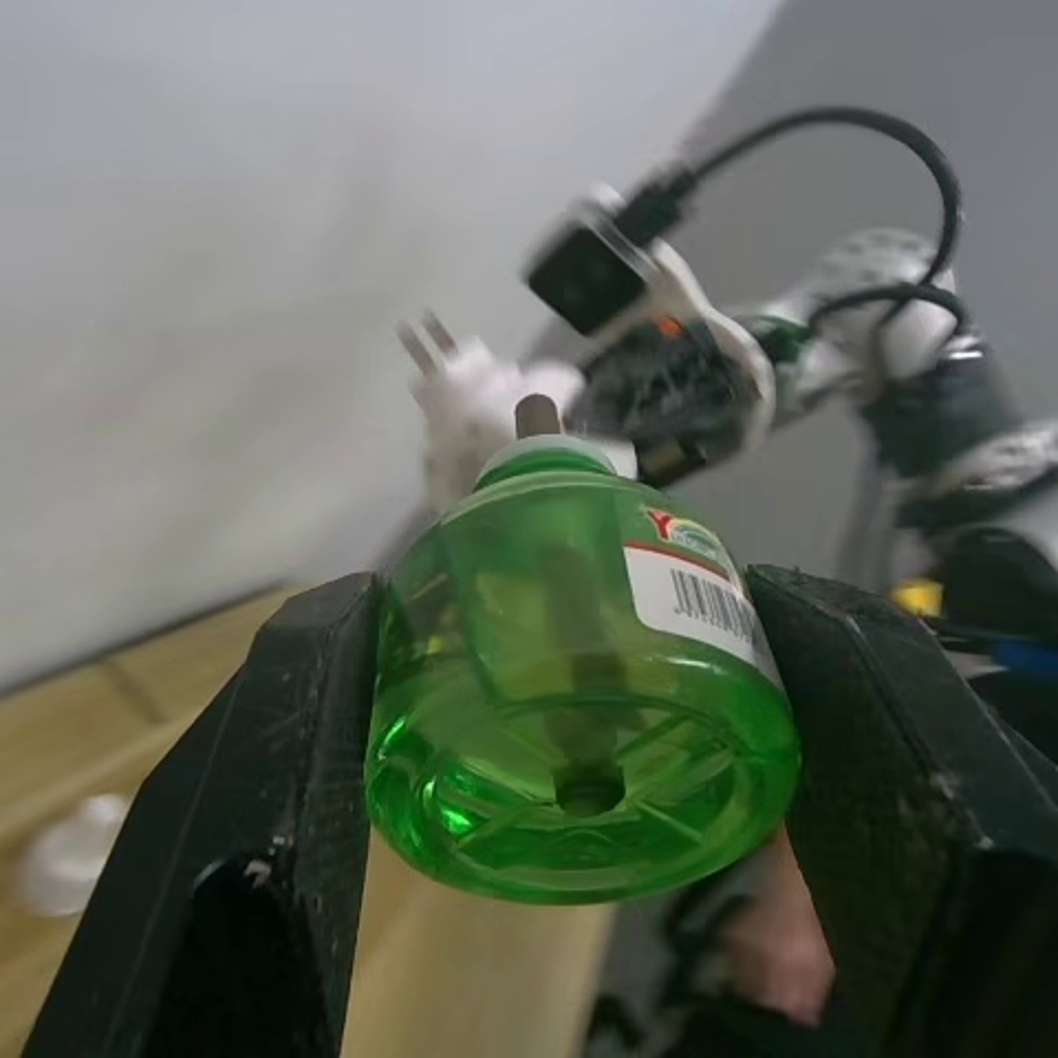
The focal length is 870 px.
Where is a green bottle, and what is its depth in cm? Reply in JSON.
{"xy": [585, 739], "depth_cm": 7.9}
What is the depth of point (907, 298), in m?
0.344
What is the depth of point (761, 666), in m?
0.078
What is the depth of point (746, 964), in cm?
67.5
